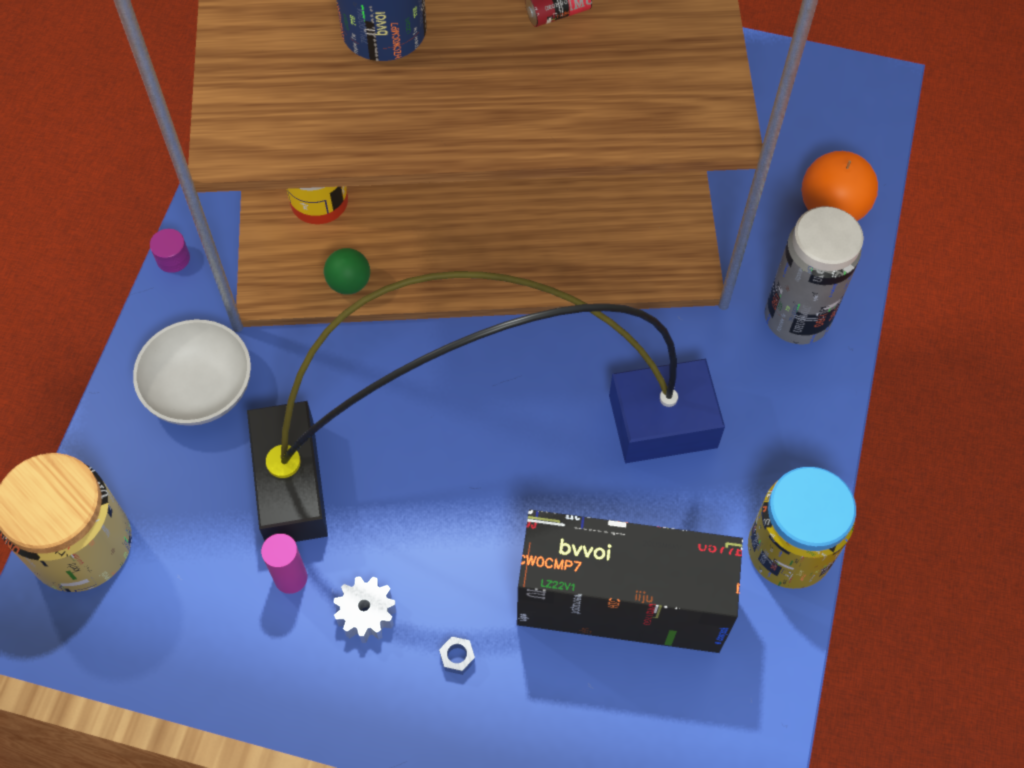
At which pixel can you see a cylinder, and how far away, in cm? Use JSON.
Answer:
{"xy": [284, 563], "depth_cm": 109.3}

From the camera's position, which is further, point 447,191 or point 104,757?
point 447,191

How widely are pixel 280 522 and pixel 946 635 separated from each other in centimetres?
119.7

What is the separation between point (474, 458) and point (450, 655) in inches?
7.03

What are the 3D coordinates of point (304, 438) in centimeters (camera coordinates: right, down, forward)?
(-16.4, 4.3, 107.9)

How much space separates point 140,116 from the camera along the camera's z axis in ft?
7.82

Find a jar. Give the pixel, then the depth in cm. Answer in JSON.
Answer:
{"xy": [801, 527], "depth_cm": 107.1}

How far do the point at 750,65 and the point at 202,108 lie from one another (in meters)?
0.60

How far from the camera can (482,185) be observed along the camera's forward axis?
4.354 feet

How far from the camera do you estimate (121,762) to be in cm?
90.8

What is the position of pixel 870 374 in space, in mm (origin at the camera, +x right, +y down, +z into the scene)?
(328, -9, 1250)

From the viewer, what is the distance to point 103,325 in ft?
7.20

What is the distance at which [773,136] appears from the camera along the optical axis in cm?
104.3

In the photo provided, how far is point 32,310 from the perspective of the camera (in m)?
2.21

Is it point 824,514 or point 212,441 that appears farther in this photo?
point 212,441

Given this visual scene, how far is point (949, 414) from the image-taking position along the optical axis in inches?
83.88

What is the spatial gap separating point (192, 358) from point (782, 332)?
540 millimetres

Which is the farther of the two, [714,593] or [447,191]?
[447,191]

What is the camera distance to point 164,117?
38.74 inches
